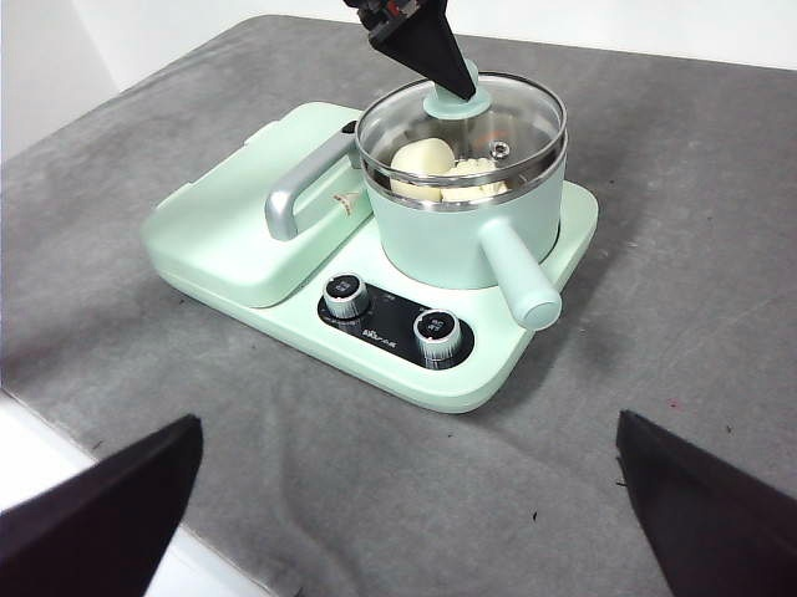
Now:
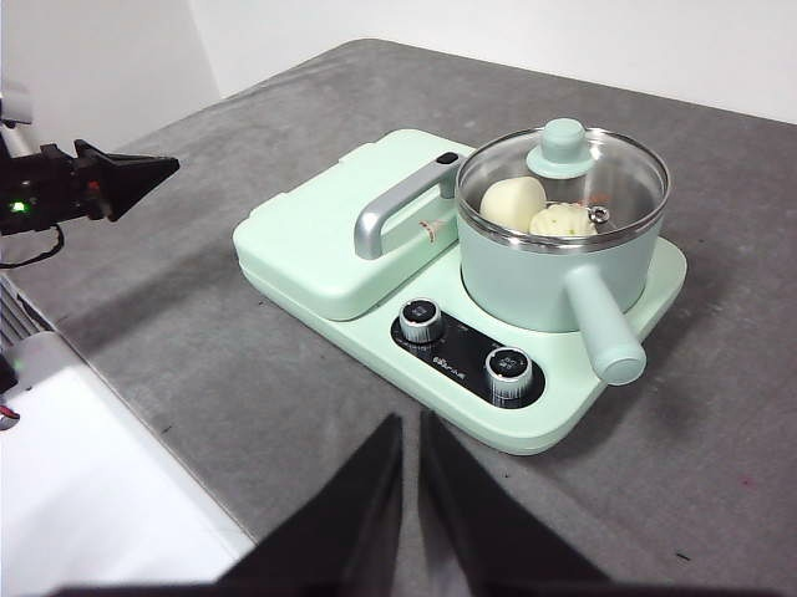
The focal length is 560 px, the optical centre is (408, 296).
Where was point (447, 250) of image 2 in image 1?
[367, 221]
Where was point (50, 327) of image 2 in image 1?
out of view
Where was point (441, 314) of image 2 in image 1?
[365, 286]
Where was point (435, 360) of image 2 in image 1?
[365, 332]
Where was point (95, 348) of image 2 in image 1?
[11, 374]
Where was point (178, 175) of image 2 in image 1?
[78, 180]
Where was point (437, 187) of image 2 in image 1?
[347, 157]
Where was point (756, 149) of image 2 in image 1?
[656, 87]
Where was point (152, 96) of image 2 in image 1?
[45, 100]
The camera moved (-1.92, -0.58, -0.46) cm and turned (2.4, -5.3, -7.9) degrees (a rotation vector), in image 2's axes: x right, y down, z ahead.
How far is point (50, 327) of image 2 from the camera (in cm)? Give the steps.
In image 1: out of view, so can't triangulate
Depth ≈ 59.7 cm
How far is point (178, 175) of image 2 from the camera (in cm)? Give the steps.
In image 1: (78, 180)
Lens distortion: small
Corrected for the turn = (78, 180) rotated by (-2.4, 5.3, 7.9) degrees = (163, 171)
Shift in x = 163 - 178 = -15 px
Pixels from centre = 163 - 408 = -245 px
Depth = (focal length × move right - pixels from centre × move ahead) / shift = (560 × (-1.92) - (-245) × (-0.46)) / (-15) = (-1075.2 - 112.7) / (-15) = -1187.9 / (-15) = 79.2 cm
